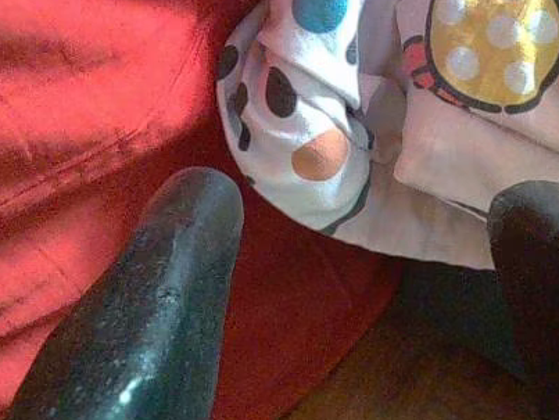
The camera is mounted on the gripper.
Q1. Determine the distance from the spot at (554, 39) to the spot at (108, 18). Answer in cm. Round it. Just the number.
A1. 18

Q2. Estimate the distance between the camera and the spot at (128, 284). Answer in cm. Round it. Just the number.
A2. 7

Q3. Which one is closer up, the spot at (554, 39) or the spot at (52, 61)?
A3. spot at (52, 61)

